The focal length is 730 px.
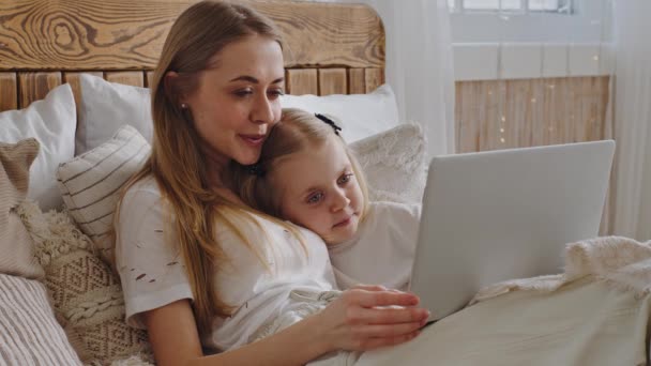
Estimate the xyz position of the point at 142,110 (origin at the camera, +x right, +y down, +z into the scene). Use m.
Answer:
(-0.38, -0.15, 1.52)

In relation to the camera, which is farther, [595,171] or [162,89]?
[162,89]

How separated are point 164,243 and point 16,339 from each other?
11.7 inches

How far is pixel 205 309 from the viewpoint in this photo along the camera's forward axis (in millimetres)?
1146

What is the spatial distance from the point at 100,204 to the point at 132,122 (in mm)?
325

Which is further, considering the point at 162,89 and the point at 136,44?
the point at 136,44

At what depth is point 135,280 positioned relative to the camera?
112cm

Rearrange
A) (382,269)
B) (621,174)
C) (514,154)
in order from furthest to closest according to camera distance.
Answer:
1. (621,174)
2. (382,269)
3. (514,154)

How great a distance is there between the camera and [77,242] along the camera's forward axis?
119 cm

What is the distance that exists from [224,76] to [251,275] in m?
0.36

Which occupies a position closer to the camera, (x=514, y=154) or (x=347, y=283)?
(x=514, y=154)

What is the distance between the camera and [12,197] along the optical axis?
1122 millimetres

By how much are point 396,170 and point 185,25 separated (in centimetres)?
57

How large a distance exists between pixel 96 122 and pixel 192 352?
61 centimetres

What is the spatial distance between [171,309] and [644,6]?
7.36 ft

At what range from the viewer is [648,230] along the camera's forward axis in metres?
2.75

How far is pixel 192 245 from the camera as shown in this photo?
1.14m

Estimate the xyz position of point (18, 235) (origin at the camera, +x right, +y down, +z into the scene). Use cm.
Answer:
(-46, 8, 110)

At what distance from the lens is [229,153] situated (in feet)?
4.25

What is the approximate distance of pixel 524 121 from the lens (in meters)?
2.70

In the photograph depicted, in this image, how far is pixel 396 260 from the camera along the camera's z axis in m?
1.41

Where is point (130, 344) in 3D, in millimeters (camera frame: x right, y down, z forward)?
(-311, 256, 1156)

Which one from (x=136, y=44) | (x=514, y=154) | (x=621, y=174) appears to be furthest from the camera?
(x=621, y=174)
